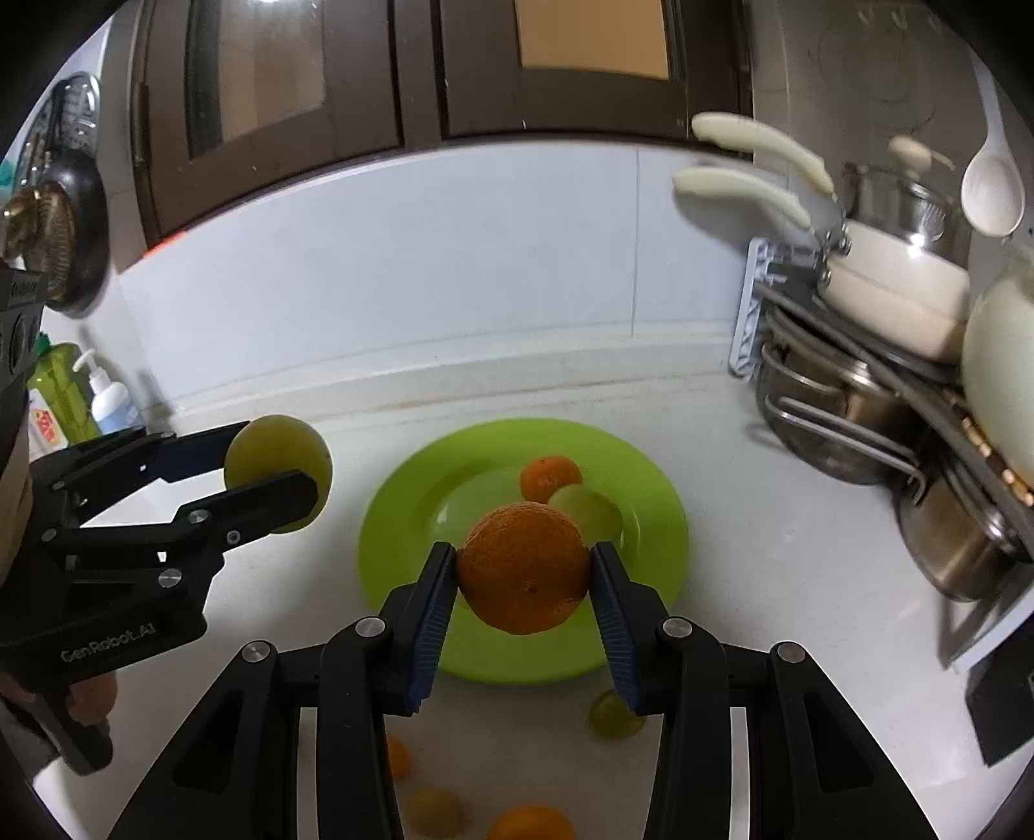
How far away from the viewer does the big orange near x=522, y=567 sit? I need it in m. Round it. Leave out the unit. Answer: 0.10
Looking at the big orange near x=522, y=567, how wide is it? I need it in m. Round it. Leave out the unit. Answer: 0.04
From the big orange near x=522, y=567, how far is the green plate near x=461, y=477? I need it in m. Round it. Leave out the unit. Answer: 0.21
